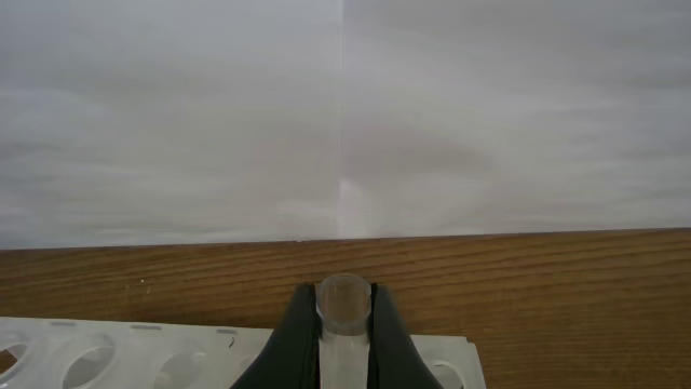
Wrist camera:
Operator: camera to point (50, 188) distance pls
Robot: About 25.8 centimeters.
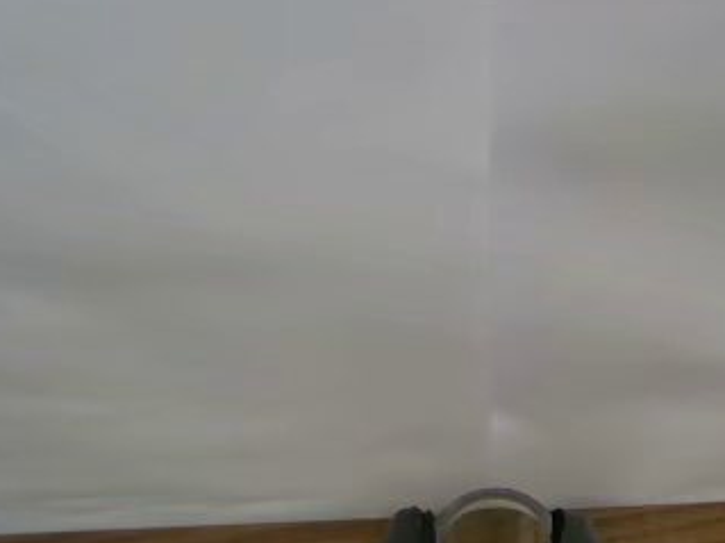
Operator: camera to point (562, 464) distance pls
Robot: About 30.1 centimeters.
